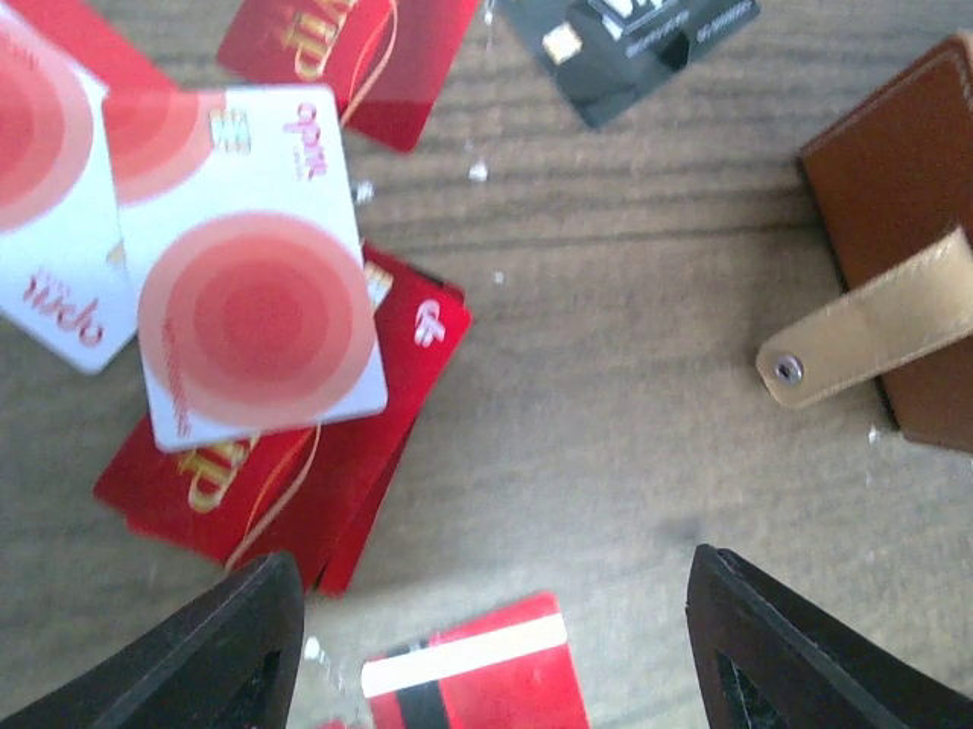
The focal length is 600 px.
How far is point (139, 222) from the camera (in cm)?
14.0
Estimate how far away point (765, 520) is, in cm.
18.5
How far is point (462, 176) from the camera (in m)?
0.166
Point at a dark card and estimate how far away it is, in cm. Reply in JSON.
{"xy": [610, 52], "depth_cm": 18.3}
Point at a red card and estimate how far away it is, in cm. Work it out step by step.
Pixel: (494, 672)
Opposite edges: (372, 708), (571, 659)
Size in the image = sqrt((571 - 372)^2 + (708 - 659)^2) = 205 px
Actual size ≈ 5.4 cm
Distance from the camera = focal length * actual size / size in the image = 600 * 5.4 / 205 = 15.8 cm
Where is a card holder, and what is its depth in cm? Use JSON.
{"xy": [890, 170], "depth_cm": 16.4}
